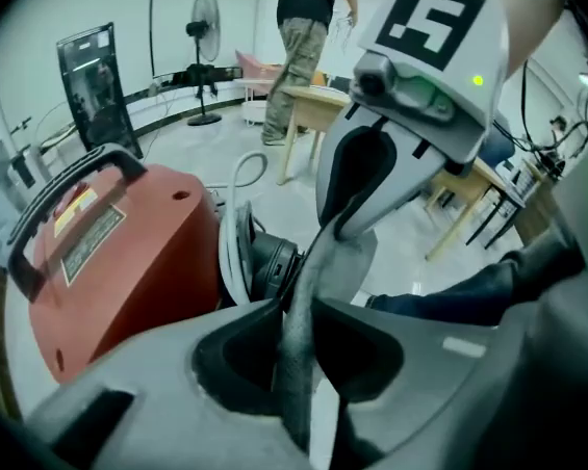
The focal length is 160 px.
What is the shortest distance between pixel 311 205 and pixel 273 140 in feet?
2.443

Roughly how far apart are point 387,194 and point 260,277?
10.9 cm

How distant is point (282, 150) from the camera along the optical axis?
42.53 inches

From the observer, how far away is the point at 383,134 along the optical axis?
88 millimetres

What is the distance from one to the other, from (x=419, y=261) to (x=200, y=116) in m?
2.473

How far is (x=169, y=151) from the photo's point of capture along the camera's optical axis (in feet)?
3.117

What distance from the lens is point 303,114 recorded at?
0.500 meters

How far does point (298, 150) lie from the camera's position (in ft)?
3.638

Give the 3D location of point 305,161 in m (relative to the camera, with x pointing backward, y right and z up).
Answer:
(-1.014, 0.081, 0.510)

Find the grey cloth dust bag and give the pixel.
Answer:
[299, 365]

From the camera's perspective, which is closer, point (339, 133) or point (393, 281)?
point (339, 133)

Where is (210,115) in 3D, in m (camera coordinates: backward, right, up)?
(-1.460, -1.027, 1.440)

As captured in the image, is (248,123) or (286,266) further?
(248,123)

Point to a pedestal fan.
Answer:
[205,22]

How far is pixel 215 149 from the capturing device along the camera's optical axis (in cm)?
100.6

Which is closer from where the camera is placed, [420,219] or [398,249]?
[398,249]

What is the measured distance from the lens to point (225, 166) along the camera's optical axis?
87.5cm

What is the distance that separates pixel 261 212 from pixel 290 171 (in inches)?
15.80

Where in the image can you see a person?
(309,22)

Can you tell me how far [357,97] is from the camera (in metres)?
0.091
